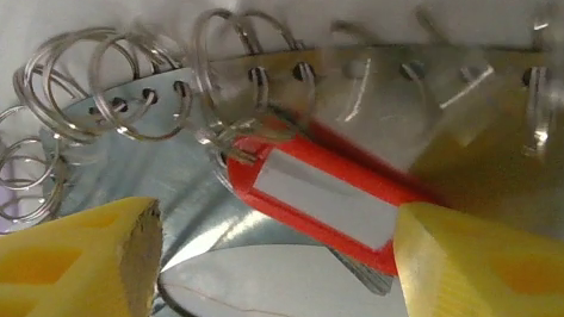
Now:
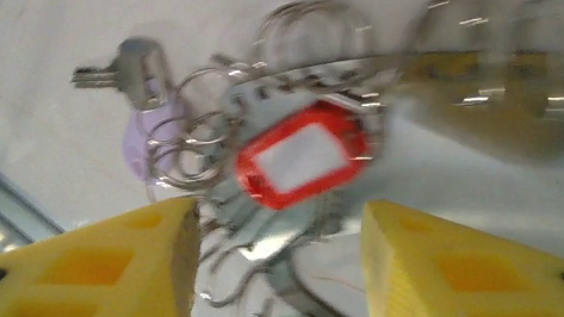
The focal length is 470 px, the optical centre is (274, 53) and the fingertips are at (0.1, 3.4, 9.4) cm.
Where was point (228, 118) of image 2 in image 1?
[50, 154]
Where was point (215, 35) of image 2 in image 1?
[5, 70]
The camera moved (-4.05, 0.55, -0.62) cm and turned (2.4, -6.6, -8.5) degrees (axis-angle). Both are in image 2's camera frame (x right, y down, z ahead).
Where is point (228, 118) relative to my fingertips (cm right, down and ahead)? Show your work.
In image 1: (50, 154)
Lens distortion: small
With the camera's turn undone = (50, 154) rotated by (-2.4, 6.6, 8.5) degrees = (98, 140)
Shift in x = 98 - 228 = -130 px
Pixels from centre = 98 - 274 = -176 px
Depth = (focal length * move right - pixels from centre * move ahead) / shift = (470 * (-4.05) - (-176) * (-0.62)) / (-130) = (-1903.5 - 109.12) / (-130) = -2012.62 / (-130) = 15.5 cm
Right of the camera = (x - centre x) * depth / focal length = (228 - 274) * 15.5 / 470 = -1.5 cm
Down from the camera = (y - centre y) * depth / focal length = (118 - 53) * 15.5 / 470 = 2.1 cm
Offset = (right, down, depth) - fingertips = (-1.5, 2.1, 15.5) - (0.1, 3.4, 9.4) = (-1.6, -1.3, 6.1) cm
Between the fingers? no
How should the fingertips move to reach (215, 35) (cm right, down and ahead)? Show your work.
In image 1: (5, 70)
Lens distortion: small
With the camera's turn undone = (5, 70) rotated by (-2.4, 6.6, 8.5) degrees = (71, 54)
Shift in x = 71 - 215 = -144 px
Pixels from centre = 71 - 274 = -203 px
Depth = (focal length * move right - pixels from centre * move ahead) / shift = (470 * (-4.05) - (-203) * (-0.62)) / (-144) = (-1903.5 - 125.86) / (-144) = -2029.36 / (-144) = 14.1 cm
Right of the camera = (x - centre x) * depth / focal length = (215 - 274) * 14.1 / 470 = -1.8 cm
Down from the camera = (y - centre y) * depth / focal length = (35 - 53) * 14.1 / 470 = -0.5 cm
Offset = (right, down, depth) - fingertips = (-1.8, -0.5, 14.1) - (0.1, 3.4, 9.4) = (-1.9, -3.9, 4.7) cm
Between the fingers? no
